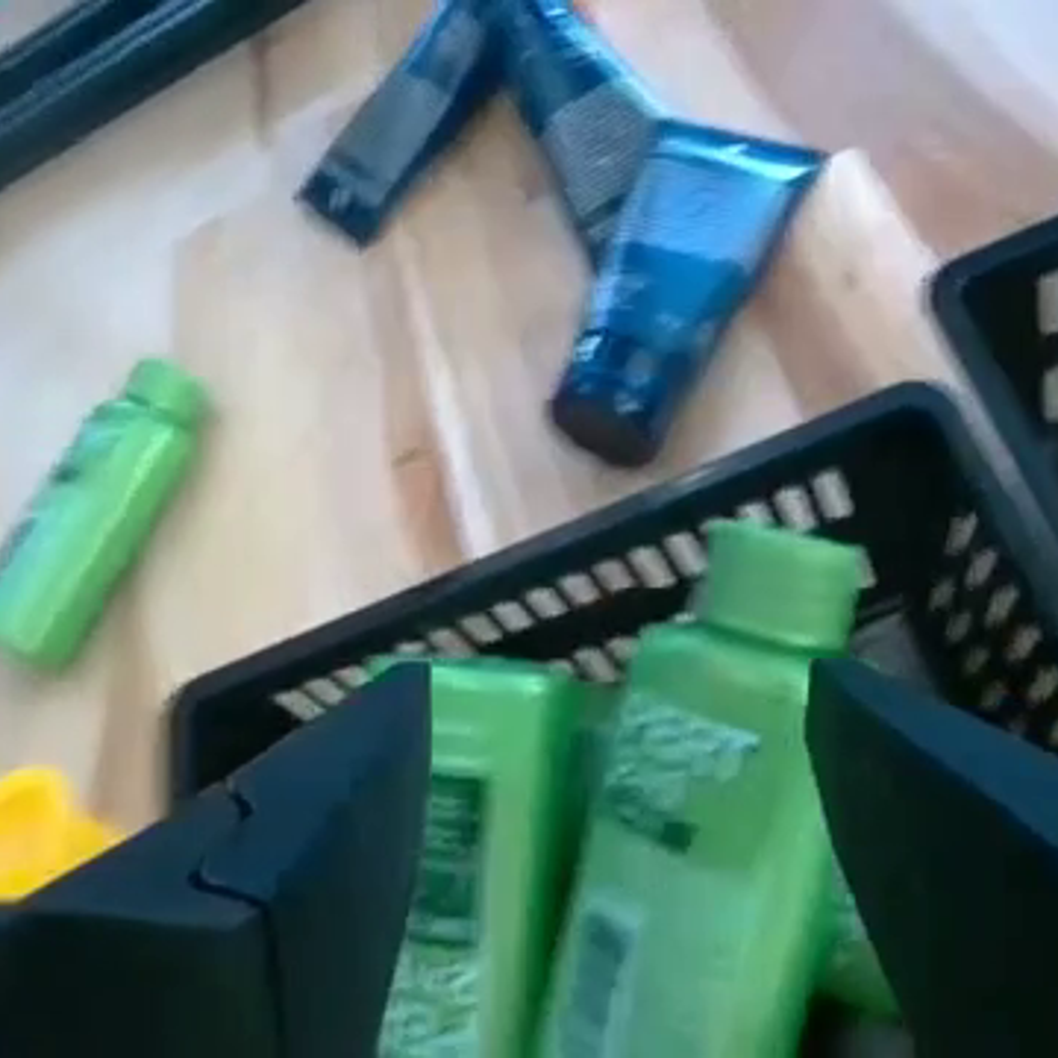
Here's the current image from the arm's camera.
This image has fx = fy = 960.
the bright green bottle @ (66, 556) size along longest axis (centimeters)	9.4
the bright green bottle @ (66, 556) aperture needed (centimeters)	3.4
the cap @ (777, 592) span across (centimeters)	2.2
